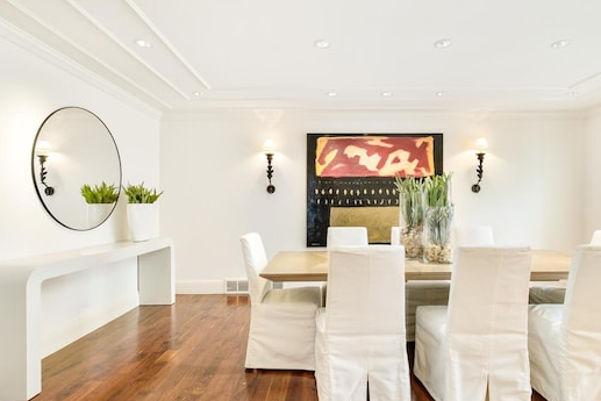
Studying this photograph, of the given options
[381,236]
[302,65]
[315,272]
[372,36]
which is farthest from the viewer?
[381,236]

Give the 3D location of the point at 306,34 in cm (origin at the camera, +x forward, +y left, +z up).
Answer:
(260, -5, 122)

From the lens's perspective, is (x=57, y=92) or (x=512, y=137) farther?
(x=512, y=137)

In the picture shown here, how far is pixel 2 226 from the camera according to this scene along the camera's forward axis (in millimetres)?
2505

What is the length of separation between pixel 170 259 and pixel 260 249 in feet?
5.56

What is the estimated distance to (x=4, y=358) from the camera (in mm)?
2234

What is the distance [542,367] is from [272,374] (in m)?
1.73

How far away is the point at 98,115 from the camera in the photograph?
3.54 metres

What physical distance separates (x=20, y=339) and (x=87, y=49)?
2128mm

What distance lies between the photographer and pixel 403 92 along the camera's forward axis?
3.87 m

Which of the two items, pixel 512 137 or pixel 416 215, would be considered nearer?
pixel 416 215

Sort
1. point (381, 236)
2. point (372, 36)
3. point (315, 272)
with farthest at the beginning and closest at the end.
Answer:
point (381, 236)
point (372, 36)
point (315, 272)

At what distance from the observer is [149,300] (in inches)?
168

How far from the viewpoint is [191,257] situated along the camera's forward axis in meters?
4.75

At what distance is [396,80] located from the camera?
3.52 metres

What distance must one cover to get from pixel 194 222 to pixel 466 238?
10.9ft

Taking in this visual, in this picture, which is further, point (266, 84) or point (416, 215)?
point (266, 84)

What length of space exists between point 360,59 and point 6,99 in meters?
2.62

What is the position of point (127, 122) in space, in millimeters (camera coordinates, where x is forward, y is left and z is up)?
(4048, 1907, 862)

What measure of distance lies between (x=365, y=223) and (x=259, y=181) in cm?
149

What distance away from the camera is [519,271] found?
183cm

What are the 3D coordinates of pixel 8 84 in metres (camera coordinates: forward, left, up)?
(2.56, 1.99, 0.80)

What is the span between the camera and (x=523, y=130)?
4.55 m
